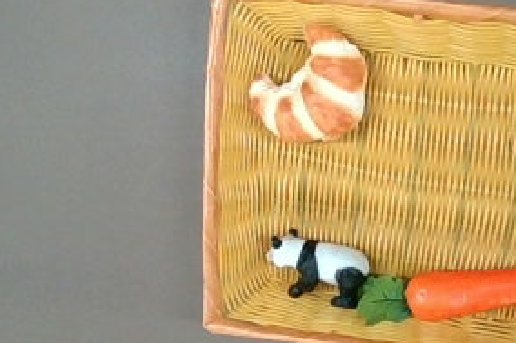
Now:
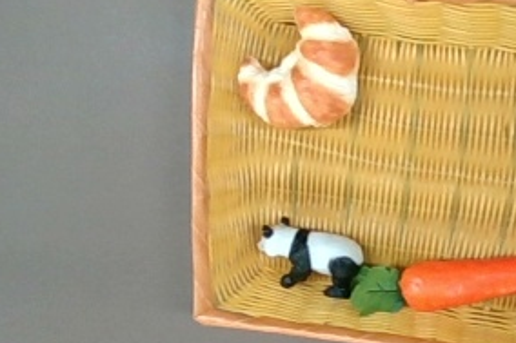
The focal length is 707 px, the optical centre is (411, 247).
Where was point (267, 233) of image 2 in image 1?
[276, 243]
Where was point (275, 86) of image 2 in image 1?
[285, 100]
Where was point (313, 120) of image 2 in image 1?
[322, 134]
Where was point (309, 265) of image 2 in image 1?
[317, 275]
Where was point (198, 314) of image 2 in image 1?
[208, 323]
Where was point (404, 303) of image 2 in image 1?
[409, 313]
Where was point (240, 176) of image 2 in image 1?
[250, 188]
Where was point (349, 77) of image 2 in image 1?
[358, 92]
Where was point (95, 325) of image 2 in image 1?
[105, 334]
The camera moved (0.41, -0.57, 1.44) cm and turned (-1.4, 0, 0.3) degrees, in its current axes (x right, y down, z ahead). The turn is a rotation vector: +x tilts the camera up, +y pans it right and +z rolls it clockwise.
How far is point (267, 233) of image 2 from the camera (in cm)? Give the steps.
In image 1: (276, 243)
Lens distortion: small
Corrected for the turn = (276, 243) rotated by (1.4, 0, -0.3) degrees = (276, 226)
Shift in x = 276 - 267 = 9 px, too small to triangulate
Depth by eye ≈ 59.9 cm
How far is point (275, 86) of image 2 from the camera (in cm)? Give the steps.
In image 1: (285, 100)
Lens distortion: small
Corrected for the turn = (285, 100) rotated by (1.4, 0, -0.3) degrees = (284, 83)
Shift in x = 284 - 275 = 9 px, too small to triangulate
Depth by eye ≈ 55.5 cm
